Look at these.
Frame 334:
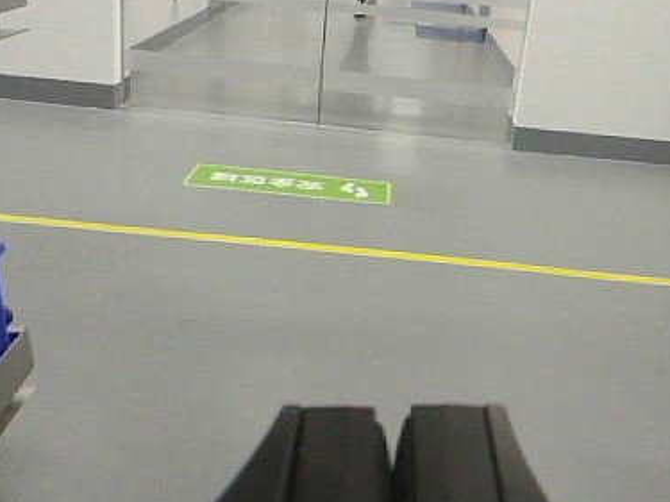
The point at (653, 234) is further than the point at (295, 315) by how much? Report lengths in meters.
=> 0.74 m
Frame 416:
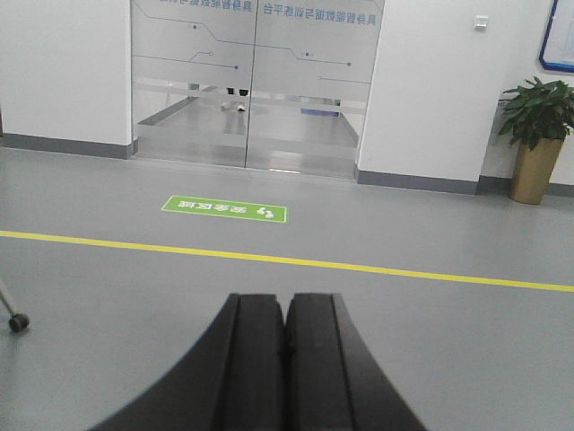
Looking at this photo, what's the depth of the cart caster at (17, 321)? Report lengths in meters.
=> 1.43 m
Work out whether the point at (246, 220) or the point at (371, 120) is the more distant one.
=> the point at (371, 120)
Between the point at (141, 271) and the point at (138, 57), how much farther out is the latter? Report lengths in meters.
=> 1.59 m
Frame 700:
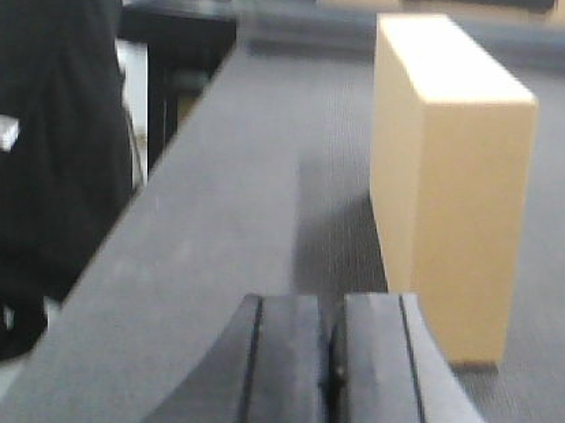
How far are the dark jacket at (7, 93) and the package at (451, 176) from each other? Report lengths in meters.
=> 0.72 m
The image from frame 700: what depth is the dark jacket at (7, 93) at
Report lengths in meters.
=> 0.88 m
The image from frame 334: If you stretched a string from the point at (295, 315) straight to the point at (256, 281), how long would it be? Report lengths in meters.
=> 0.23 m
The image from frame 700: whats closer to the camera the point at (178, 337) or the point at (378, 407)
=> the point at (378, 407)
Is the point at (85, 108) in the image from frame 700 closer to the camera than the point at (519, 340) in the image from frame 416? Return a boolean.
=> true
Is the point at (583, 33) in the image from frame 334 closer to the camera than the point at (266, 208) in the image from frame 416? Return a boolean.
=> false
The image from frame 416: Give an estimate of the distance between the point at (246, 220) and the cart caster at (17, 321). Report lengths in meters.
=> 1.42 m
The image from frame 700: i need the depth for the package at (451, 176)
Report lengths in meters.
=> 0.32 m
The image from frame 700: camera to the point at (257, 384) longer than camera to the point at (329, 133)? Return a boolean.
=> false
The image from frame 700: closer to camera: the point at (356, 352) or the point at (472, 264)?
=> the point at (356, 352)
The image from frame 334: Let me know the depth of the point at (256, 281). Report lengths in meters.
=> 2.42 m
